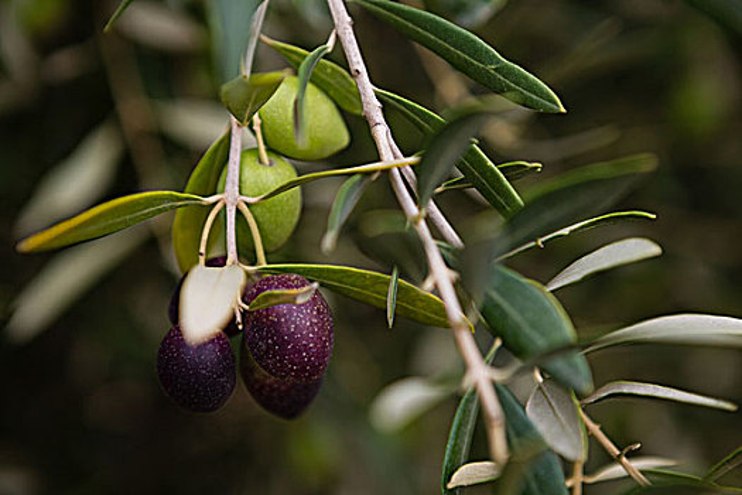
Input: longest dimension the cluster of olives at pixel (279, 327)
Use a full sentence.
Output: In the real world, the longest dimension of the cluster of olives at pixel (279, 327) is about 67 millimetres.
Input: How wide does the purple olive at pixel (289, 333) measure? Use a full sentence.
Output: The purple olive at pixel (289, 333) is approximately 17 millimetres in width.
Input: Width across the unripe green olive at pixel (267, 210), please. Use a full sentence.
Output: The true width of the unripe green olive at pixel (267, 210) is 18 millimetres.
Input: How far does the cluster of olives at pixel (279, 327) sit from the purple olive at pixel (289, 333)? Use a full sentence.
Output: The straight-line distance between the purple olive at pixel (289, 333) and the cluster of olives at pixel (279, 327) is 2 millimetres.
Input: What is the depth value of the stem at pixel (232, 190)? Use a full sentence.
Output: The depth at the stem at pixel (232, 190) is 237 millimetres.
